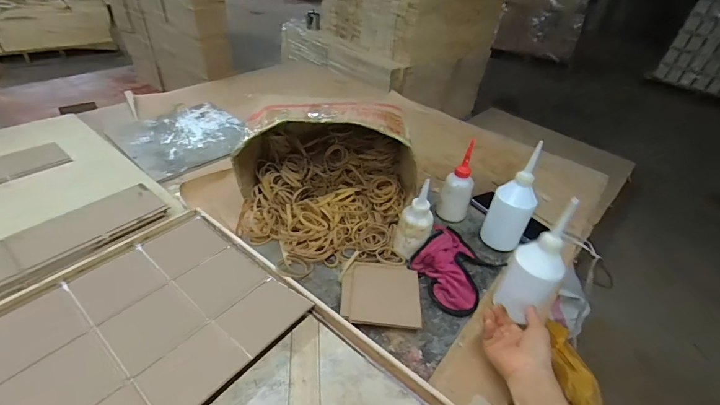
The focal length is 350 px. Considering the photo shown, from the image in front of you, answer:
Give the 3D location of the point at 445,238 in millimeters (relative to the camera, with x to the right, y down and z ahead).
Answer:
(150, 62, 605)

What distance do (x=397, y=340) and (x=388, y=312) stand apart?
1.62 inches

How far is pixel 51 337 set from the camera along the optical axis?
469 millimetres

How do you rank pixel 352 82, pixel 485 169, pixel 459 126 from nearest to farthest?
pixel 485 169, pixel 459 126, pixel 352 82

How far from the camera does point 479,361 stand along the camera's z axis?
483 millimetres

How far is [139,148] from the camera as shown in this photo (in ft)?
2.772

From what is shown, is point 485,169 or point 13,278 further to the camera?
point 485,169

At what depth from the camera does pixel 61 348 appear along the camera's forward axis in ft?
1.514

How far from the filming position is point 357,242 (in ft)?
2.051

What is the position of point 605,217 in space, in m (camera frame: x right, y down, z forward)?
(1.235, 0.076, 1.746)

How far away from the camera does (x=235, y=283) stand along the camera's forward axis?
566 mm

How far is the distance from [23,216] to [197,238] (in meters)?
0.326

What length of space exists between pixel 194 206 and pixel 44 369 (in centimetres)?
34.6

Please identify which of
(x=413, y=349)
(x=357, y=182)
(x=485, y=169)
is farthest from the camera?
(x=485, y=169)

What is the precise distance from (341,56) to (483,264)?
72.55 inches

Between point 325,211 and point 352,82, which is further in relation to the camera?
point 352,82

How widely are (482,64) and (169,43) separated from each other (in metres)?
1.594

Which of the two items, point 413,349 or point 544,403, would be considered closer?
point 544,403

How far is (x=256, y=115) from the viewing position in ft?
2.085

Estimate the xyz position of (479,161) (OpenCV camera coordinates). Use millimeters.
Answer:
(321, -109, 927)

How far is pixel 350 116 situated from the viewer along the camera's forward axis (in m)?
0.587

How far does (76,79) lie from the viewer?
152.6 centimetres

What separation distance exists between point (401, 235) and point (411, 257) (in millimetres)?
42
